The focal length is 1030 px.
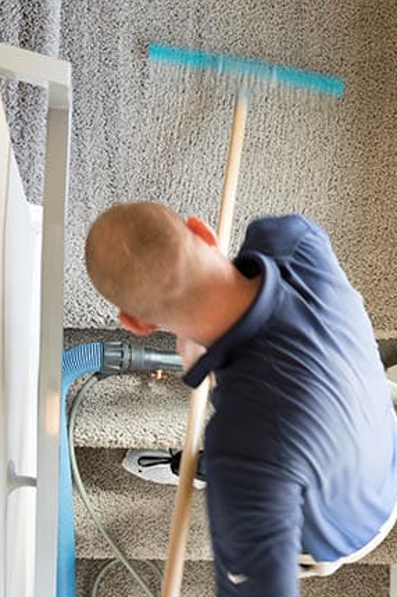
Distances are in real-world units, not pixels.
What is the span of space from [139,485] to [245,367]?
3.04ft

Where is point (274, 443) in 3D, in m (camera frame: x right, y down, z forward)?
(0.08, 0.16, 1.15)

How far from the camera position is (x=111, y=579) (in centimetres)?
220

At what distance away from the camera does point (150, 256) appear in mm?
1092

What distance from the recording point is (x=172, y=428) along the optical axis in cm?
189

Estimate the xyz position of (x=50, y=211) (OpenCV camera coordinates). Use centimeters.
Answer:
(-19, -11, 132)

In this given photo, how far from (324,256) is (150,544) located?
3.03ft

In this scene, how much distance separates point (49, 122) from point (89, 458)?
917 millimetres

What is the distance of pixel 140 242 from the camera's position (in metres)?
1.10

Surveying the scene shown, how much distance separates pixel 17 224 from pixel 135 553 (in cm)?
90

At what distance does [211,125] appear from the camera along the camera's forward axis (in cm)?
189

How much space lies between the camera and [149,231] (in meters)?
1.10

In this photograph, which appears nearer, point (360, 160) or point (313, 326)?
point (313, 326)

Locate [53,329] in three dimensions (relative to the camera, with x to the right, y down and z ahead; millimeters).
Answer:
(-185, 40, 1322)

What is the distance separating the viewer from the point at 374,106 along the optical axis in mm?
1918

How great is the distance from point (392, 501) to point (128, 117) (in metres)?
0.85

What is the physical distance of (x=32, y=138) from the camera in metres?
1.71

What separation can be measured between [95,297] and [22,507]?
384 mm

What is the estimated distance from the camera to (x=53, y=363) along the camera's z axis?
1.31 m

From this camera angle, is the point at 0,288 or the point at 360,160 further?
the point at 360,160
